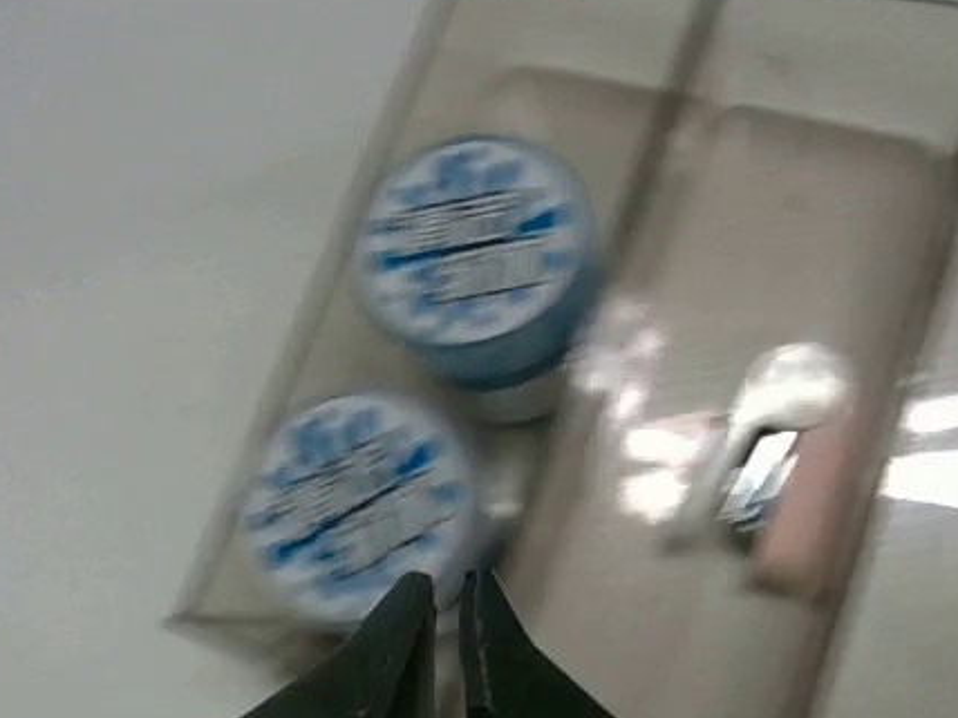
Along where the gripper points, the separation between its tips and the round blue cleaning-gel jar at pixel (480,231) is 113 millimeters.
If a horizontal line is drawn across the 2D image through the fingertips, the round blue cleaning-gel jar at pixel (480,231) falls above it.
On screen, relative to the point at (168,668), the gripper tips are higher.
